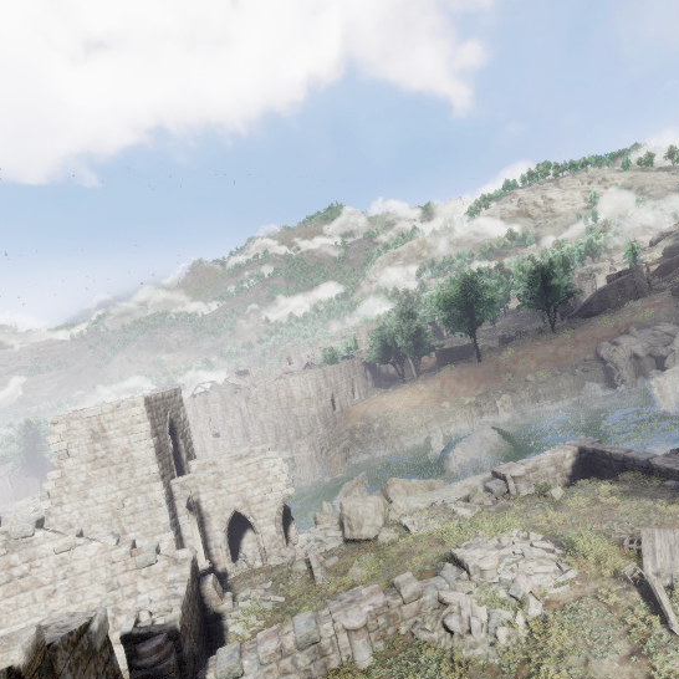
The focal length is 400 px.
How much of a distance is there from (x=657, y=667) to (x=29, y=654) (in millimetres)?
12231

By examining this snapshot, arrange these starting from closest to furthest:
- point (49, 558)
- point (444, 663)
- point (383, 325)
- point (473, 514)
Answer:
point (444, 663)
point (49, 558)
point (473, 514)
point (383, 325)

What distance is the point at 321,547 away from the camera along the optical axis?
20.0 m

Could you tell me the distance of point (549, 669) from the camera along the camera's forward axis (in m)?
9.51

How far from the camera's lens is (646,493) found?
15.5 m

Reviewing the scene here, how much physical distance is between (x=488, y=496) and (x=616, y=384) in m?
29.6

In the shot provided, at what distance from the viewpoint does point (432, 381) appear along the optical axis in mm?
51889

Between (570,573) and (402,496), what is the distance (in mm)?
11584

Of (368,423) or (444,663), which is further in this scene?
(368,423)

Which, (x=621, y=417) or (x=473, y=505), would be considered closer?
(x=473, y=505)

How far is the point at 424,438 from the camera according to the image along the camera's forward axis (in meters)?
41.2

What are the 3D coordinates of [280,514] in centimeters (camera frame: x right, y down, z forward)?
(-310, 936, 2141)

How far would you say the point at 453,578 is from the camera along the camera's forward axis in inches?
520

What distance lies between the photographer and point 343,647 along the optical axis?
38.8ft

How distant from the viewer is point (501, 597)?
39.6 feet

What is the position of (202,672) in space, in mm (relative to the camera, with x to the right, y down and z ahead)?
(-3809, 9311, 11320)

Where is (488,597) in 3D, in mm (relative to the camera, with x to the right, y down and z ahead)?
(4544, 7880, 11958)

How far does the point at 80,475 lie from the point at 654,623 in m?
22.6

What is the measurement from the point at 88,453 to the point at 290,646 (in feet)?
44.6

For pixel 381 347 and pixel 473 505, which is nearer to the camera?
pixel 473 505

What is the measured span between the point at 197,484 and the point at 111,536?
5.71 meters

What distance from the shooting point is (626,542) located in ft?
41.6

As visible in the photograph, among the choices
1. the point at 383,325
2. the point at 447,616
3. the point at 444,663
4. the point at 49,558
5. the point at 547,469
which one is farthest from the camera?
the point at 383,325
